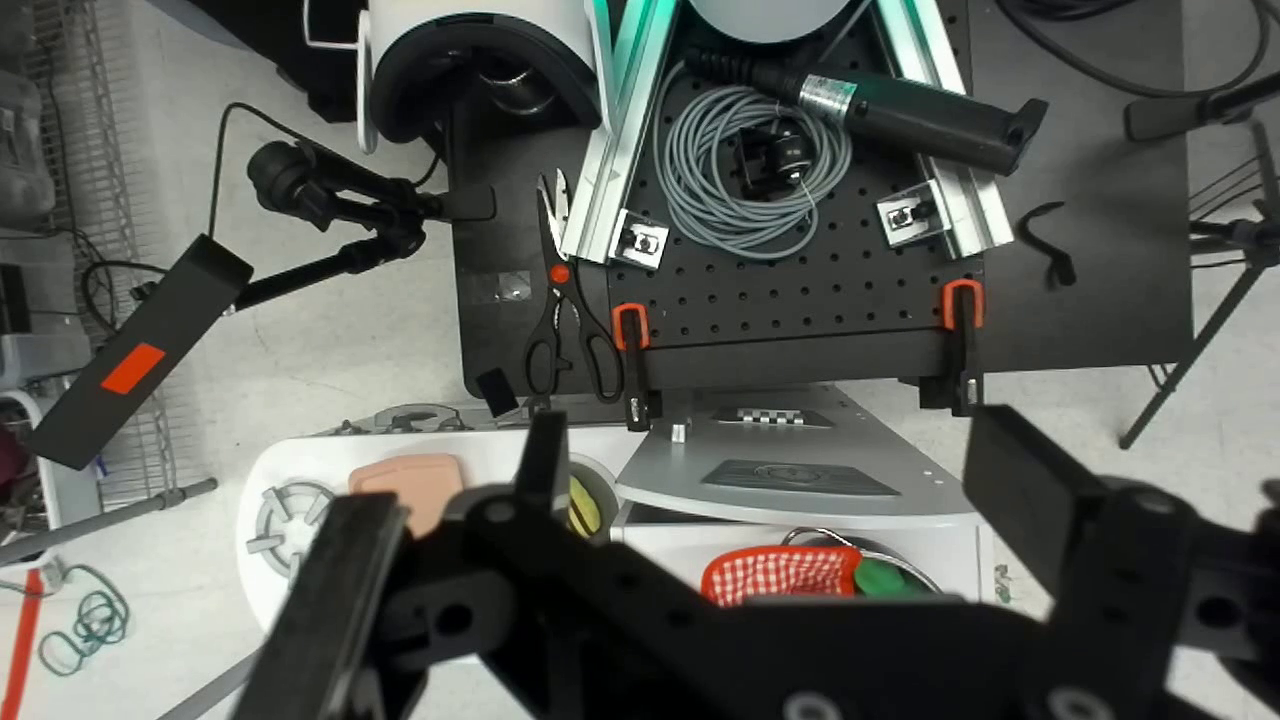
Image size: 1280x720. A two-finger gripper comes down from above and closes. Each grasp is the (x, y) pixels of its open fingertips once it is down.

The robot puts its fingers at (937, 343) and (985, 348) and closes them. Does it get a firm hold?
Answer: Yes

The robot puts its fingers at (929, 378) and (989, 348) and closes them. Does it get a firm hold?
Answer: Yes

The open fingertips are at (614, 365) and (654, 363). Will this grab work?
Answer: Yes

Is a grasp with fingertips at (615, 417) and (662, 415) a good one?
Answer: No

